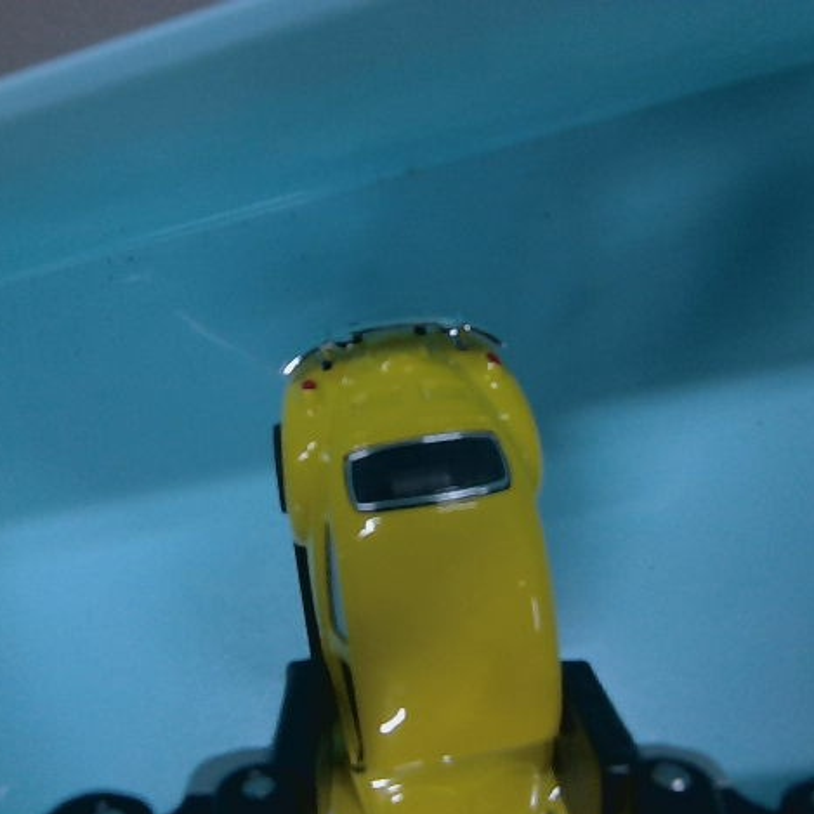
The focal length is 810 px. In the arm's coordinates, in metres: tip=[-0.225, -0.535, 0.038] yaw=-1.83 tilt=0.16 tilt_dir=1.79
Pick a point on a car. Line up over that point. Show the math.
Car: pixel (408, 455)
Spot straight below the gripper: (439, 707)
Gap right in the picture ~ -0.002 m
Gap up in the picture ~ 0.056 m
Picture right, in the arm's axes = (cos(yaw), sin(yaw)) = (cos(-1.83), sin(-1.83)) = (-0.256, -0.967)
Picture up, in the arm's axes = (-sin(yaw), cos(yaw)) = (0.967, -0.256)
Move = gap right * picture right + gap up * picture up = -0.002 * (-0.256, -0.967) + 0.056 * (0.967, -0.256) = (0.055, -0.012) m
New position = tip + move = (-0.225, -0.535) + (0.055, -0.012) = (-0.170, -0.547) m
Distance to move = sqrt(0.055**2 + (-0.012)**2) = 0.056 m
Lined up to begin with (within 0.02 m)? 0.056 >= 0.02, so no
